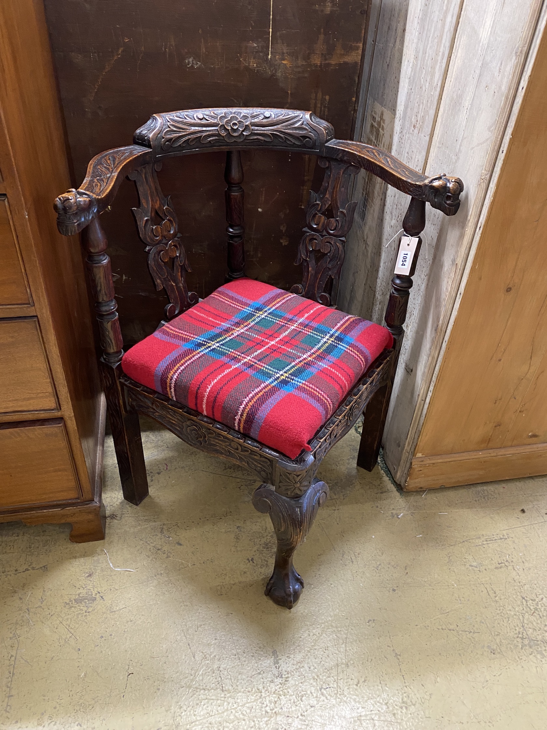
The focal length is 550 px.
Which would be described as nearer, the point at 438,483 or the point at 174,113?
the point at 174,113

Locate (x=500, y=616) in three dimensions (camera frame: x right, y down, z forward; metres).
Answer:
(0.54, 0.59, 1.29)

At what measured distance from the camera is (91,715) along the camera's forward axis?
109cm

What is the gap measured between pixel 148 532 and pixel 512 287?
1081 millimetres

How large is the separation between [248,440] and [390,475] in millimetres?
671

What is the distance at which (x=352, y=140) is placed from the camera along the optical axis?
1.41 meters

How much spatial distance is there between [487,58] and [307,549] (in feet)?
3.83

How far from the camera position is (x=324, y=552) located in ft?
4.61

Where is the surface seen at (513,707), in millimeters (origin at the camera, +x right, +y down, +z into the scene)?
(499, 710, 1134)

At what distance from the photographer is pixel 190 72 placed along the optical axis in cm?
131

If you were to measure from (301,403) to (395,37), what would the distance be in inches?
37.8

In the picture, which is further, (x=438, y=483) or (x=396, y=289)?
(x=438, y=483)

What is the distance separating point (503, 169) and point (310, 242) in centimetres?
50

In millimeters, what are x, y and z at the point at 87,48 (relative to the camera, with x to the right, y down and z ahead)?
(-423, -720, 1241)

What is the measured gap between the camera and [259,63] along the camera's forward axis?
4.34 feet

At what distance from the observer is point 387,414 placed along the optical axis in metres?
1.62

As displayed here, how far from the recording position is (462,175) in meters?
1.14

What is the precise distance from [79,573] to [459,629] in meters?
0.91

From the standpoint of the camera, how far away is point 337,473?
5.31 ft

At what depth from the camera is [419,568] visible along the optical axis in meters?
1.38

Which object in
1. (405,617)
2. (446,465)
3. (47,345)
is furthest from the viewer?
(446,465)

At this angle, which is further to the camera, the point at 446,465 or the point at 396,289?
the point at 446,465

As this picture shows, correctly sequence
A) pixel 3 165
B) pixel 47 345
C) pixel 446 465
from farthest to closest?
1. pixel 446 465
2. pixel 47 345
3. pixel 3 165
